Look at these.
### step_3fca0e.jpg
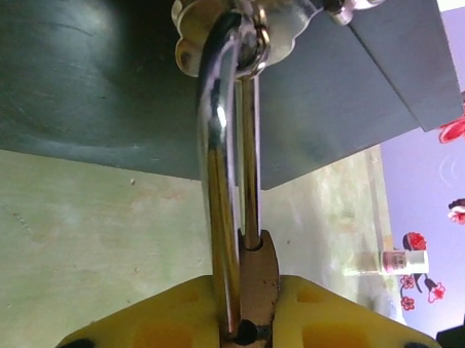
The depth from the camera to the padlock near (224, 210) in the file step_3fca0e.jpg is 2.5 inches.
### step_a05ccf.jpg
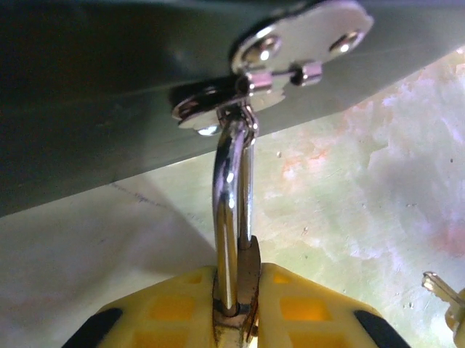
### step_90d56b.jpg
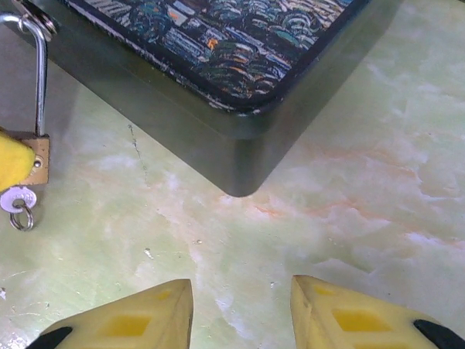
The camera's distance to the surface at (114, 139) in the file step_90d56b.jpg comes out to 7.2 inches.
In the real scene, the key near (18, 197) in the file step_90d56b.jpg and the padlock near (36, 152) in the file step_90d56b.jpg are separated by 1.1 inches, point to point.
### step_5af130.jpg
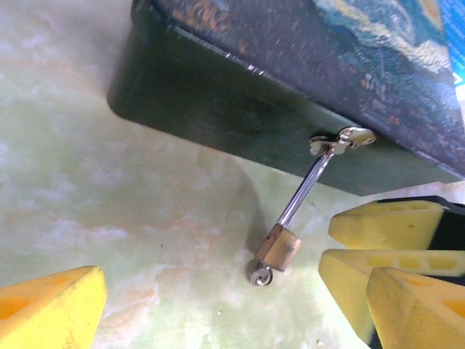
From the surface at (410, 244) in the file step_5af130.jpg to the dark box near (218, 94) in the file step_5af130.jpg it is 5.7 inches.
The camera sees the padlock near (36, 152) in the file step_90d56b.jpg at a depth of 5.9 inches.
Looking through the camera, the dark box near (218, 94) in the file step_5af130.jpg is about 5.3 inches away.
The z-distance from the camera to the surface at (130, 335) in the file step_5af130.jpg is 5.7 inches.
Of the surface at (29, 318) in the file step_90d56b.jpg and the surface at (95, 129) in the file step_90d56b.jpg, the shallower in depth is the surface at (29, 318) in the file step_90d56b.jpg.
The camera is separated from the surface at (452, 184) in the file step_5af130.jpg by 15.0 inches.
